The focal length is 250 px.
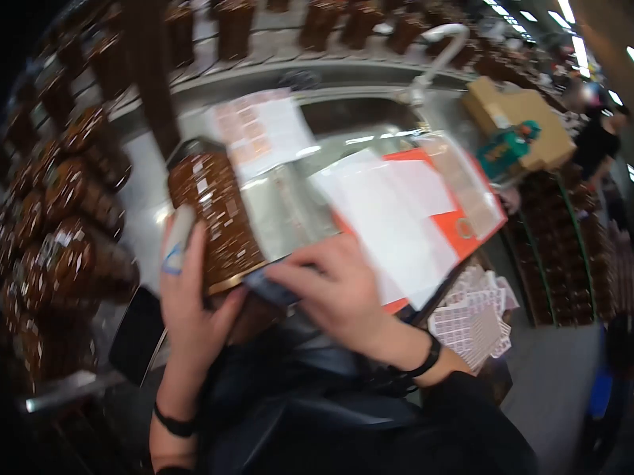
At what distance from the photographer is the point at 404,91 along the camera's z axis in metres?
0.563

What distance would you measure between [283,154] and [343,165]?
116mm

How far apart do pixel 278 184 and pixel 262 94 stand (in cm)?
22.7

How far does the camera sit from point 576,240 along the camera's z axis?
0.865 m

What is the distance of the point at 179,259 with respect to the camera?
201mm

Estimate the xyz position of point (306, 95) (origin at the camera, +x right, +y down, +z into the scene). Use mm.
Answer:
(-33, -317, 478)

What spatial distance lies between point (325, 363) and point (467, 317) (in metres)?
0.651

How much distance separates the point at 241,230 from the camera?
0.268m

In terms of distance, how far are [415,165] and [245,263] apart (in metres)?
0.407

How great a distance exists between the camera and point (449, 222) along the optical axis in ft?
1.529

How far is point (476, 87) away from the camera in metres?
0.608

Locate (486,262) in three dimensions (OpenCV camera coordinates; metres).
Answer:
(0.700, 0.106, 0.838)

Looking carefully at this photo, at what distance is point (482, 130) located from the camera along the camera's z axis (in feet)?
2.045

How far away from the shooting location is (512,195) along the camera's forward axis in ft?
3.038

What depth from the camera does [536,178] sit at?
1029mm

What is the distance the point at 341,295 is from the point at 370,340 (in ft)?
0.207

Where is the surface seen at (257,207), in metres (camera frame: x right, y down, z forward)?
(-0.096, -0.047, 0.384)
